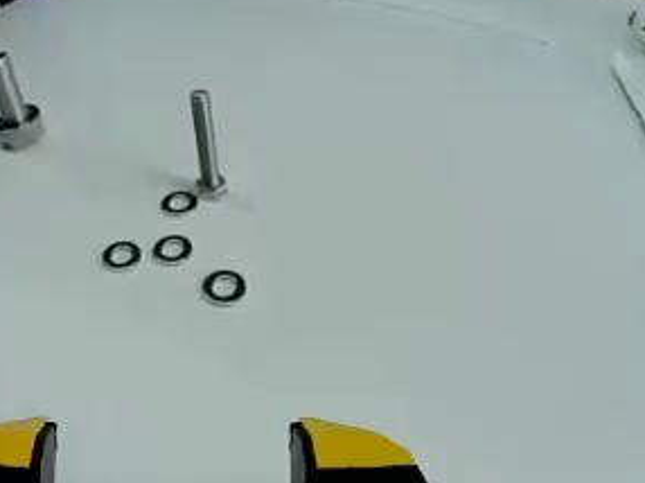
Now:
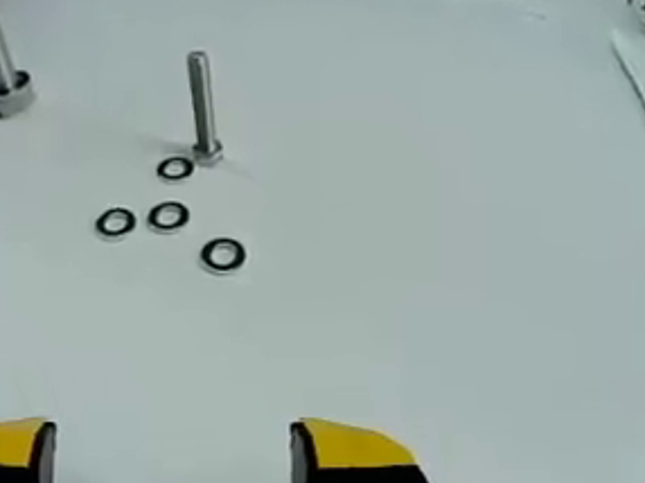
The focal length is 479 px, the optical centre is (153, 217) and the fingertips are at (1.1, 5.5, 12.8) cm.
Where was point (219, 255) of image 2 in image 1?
[221, 287]
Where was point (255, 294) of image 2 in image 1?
[256, 324]
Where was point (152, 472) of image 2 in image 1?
out of view
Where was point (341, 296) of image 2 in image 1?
[339, 325]
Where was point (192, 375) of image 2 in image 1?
[193, 402]
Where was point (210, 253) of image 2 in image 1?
[212, 285]
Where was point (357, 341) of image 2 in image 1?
[355, 367]
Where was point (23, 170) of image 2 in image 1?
[31, 202]
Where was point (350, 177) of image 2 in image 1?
[350, 208]
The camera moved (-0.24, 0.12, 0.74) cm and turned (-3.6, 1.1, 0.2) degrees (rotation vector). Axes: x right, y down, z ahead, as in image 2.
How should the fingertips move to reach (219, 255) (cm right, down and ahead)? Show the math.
Match in image 1: (221, 287)
Lens distortion: small
With the camera's turn undone = (221, 287) rotated by (3.6, -1.1, -0.2) degrees = (211, 256)
Shift in x = 211 - 219 = -8 px, too small to triangulate
Estimated depth ≈ 20.8 cm
Right of the camera = (x - centre x) · depth / focal length = (219 - 153) · 20.8 / 479 = 2.9 cm
Down from the camera = (y - centre y) · depth / focal length = (255 - 217) · 20.8 / 479 = 1.7 cm
Offset = (right, down, depth) - fingertips = (2.9, 1.7, 20.8) - (1.1, 5.5, 12.8) = (1.8, -3.8, 8.0) cm
If I closed now, would that point be between the fingertips? no
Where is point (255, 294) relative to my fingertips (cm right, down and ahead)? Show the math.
Match in image 1: (256, 324)
Lens distortion: small
With the camera's turn undone = (256, 324) rotated by (3.6, -1.1, -0.2) degrees = (246, 292)
Shift in x = 246 - 255 = -9 px, too small to triangulate
Estimated depth ≈ 19.0 cm
Right of the camera ≈ 4.2 cm
Down from the camera ≈ 3.1 cm
Offset = (right, down, depth) - fingertips = (4.2, 3.1, 19.0) - (1.1, 5.5, 12.8) = (3.1, -2.4, 6.2) cm
If I closed now, would that point be between the fingertips? no
